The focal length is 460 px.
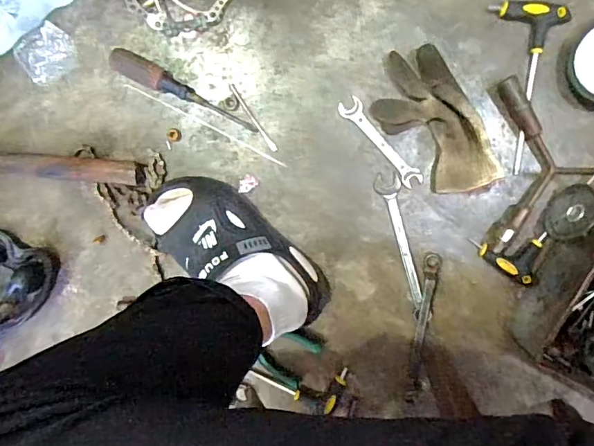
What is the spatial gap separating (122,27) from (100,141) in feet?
0.527

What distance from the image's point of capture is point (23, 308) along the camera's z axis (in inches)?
26.24

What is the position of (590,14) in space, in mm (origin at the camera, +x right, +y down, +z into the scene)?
(362, -257, 574)

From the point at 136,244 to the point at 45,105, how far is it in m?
0.235

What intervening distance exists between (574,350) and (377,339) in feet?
0.815

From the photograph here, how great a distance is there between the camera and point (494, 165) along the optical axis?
1.921 ft

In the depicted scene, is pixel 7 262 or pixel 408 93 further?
pixel 7 262

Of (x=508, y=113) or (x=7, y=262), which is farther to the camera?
(x=7, y=262)

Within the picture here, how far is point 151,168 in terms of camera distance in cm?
65.6

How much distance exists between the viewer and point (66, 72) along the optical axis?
0.645m

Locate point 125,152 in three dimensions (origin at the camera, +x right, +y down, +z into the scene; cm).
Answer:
(-24.7, -10.2, 67.0)

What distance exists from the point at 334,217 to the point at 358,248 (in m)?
0.057

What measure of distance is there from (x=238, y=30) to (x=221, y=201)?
0.750ft

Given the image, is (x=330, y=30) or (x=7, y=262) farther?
(x=7, y=262)

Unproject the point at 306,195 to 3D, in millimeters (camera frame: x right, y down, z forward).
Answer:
(13, -38, 646)

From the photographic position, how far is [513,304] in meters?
0.636

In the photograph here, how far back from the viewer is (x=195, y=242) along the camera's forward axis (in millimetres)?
592

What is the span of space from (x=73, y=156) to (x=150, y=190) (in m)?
0.126

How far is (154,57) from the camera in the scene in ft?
2.067

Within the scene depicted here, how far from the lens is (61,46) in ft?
2.087

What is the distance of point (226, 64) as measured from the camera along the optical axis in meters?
0.629
